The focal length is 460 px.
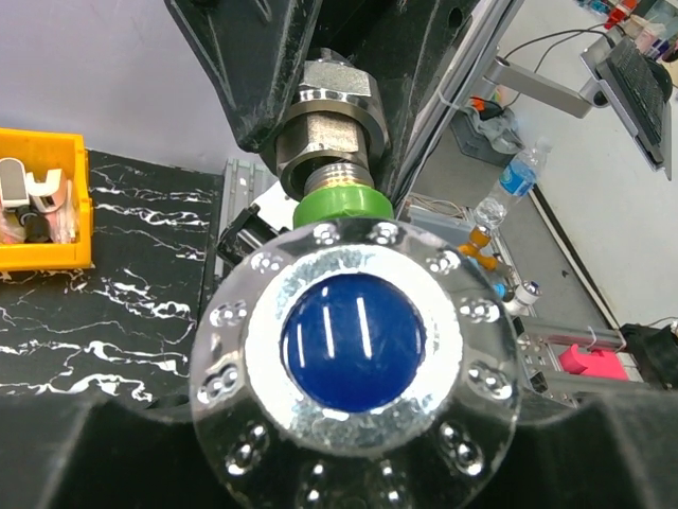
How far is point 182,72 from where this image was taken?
0.669 m

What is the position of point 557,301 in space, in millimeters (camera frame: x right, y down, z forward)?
(1096, 236, 2220)

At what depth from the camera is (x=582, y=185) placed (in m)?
2.562

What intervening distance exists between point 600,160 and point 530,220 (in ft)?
1.625

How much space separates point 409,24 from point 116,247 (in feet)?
1.796

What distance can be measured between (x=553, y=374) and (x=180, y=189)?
2.176 feet

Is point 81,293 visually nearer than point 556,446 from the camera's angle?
No

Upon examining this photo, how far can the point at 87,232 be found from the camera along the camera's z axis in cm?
53.6

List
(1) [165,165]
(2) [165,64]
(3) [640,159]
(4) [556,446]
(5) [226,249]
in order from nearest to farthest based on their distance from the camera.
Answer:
(4) [556,446]
(5) [226,249]
(2) [165,64]
(1) [165,165]
(3) [640,159]

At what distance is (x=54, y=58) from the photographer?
2.098 feet

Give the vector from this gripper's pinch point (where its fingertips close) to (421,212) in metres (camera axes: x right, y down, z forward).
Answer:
(0.159, -0.103, 0.762)

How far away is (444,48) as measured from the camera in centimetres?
16.3

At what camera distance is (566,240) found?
2605mm

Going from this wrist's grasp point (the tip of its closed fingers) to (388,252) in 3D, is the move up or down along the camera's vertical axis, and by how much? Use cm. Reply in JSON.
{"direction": "up", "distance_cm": 1.9}

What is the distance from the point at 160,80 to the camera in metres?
0.673

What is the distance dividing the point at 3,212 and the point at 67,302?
0.468ft

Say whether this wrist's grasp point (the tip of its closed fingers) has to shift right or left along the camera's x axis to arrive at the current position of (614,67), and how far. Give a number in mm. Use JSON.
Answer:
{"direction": "right", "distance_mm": 334}

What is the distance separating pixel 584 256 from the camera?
8.137ft

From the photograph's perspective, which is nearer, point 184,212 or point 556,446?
point 556,446

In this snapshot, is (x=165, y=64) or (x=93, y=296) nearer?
(x=93, y=296)

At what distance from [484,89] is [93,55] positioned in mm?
562

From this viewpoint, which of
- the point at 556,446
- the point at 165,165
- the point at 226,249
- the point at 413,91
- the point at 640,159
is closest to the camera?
the point at 556,446

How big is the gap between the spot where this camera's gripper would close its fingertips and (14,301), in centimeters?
51.3

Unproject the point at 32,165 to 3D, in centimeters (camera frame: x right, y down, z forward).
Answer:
(-38.6, -11.1, 59.6)

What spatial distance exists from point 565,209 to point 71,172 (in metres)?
2.671

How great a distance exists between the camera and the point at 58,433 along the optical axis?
1.32 inches

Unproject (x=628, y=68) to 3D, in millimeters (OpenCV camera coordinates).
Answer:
(390, -250, 590)
